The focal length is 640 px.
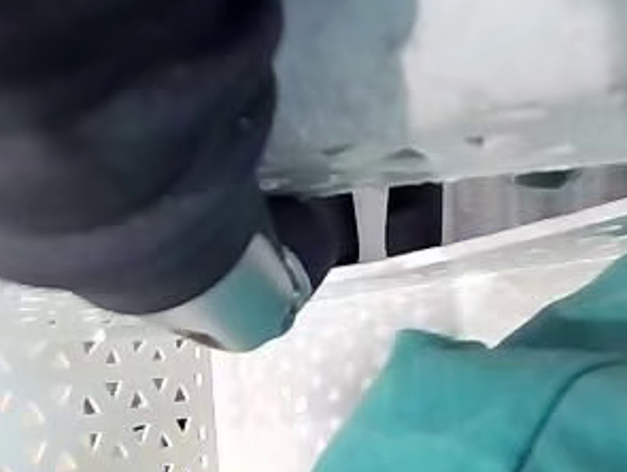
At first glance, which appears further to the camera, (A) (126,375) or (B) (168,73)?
(A) (126,375)

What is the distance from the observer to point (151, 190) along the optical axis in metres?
0.062

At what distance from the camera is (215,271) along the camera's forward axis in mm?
79

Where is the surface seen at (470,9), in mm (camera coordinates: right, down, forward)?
(15, -22, 59)

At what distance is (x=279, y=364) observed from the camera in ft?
0.962

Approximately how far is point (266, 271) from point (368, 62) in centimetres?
3.3

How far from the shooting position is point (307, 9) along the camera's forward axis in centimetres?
6.7

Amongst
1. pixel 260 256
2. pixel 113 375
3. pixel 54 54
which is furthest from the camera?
pixel 113 375

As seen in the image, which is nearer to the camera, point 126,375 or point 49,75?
point 49,75

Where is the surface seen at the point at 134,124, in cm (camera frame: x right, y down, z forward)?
(-1.4, -0.9, 5.5)

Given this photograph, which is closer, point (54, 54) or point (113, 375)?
point (54, 54)

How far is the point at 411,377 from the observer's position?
15.7cm

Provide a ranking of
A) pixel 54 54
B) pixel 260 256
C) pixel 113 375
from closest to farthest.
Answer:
pixel 54 54 < pixel 260 256 < pixel 113 375

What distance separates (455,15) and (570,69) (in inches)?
0.49

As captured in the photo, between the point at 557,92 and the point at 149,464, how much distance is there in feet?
0.785

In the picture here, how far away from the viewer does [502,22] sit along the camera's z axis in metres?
0.059

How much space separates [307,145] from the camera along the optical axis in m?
0.079

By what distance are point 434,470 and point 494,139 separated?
9.1cm

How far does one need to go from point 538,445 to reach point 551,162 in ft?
0.219

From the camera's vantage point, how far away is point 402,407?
0.508 feet

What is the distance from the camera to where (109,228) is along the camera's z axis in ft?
0.208

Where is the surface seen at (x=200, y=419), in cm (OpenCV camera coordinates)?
(-4.8, 8.0, 29.4)
